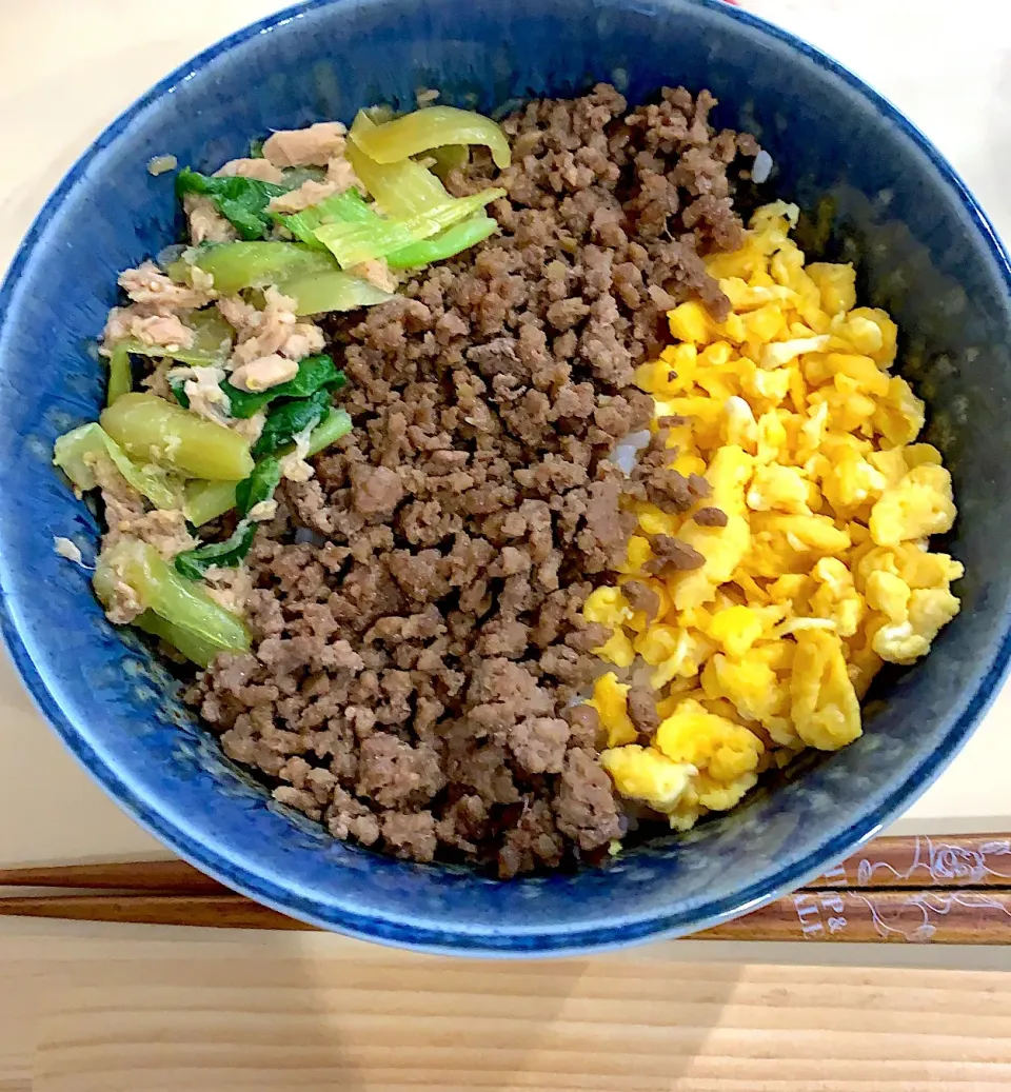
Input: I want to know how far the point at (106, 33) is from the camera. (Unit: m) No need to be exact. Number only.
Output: 0.28
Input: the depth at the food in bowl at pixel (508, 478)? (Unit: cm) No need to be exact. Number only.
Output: 23
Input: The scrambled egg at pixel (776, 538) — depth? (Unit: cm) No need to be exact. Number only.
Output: 22
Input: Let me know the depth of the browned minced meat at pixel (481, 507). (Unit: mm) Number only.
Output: 224
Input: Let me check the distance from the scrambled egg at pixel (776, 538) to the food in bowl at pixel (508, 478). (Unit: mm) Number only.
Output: 42
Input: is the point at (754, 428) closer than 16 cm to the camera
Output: no
